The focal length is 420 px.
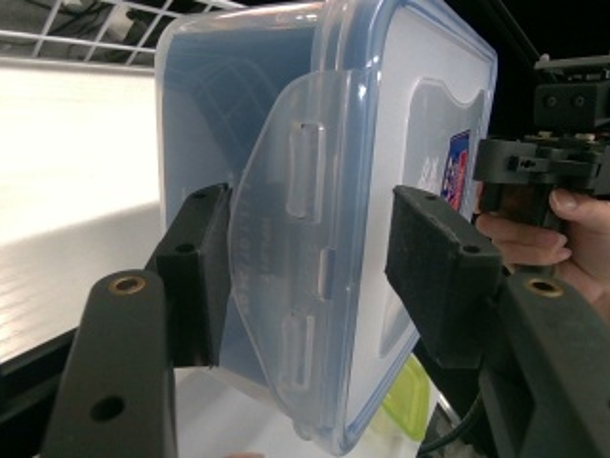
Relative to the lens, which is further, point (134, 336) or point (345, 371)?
point (345, 371)

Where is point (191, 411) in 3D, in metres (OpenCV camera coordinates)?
(-0.100, 0.160, 0.356)

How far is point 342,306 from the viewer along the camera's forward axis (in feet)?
0.38

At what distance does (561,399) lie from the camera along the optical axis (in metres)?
0.05

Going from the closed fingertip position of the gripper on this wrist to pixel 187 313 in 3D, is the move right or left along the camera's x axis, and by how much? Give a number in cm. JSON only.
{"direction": "left", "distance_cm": 2.2}

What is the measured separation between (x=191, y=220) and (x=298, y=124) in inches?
1.45

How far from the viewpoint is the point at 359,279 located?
0.376ft

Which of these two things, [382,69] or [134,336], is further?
[382,69]

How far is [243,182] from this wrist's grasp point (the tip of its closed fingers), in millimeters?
27

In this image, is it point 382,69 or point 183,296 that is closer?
point 183,296

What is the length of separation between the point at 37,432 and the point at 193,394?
1.084ft

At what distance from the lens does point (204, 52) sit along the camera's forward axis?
0.415 ft

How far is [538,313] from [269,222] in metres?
0.07

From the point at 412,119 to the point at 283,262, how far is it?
0.08m

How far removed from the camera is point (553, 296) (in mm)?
72

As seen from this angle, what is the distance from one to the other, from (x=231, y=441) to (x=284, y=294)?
0.31 m

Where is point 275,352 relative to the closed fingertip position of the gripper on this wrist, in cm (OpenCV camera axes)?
(-0.9, 4.5, 2.7)

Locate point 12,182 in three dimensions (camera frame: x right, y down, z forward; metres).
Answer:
(-0.242, -0.039, 0.328)

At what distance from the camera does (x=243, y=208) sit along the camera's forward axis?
0.13m

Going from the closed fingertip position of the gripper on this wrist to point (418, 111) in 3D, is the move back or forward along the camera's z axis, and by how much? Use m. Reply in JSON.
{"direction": "forward", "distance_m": 0.055}

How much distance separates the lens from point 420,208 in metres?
0.10

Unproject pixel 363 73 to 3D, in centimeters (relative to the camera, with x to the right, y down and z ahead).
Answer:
(1.4, -3.6, 9.8)

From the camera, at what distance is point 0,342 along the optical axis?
26.9 centimetres

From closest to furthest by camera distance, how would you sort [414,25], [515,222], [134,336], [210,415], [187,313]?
[134,336]
[187,313]
[414,25]
[515,222]
[210,415]

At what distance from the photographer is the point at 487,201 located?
301 mm

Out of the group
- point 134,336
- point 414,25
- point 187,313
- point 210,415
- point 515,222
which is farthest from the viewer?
point 210,415

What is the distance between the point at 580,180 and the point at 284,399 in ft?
0.71
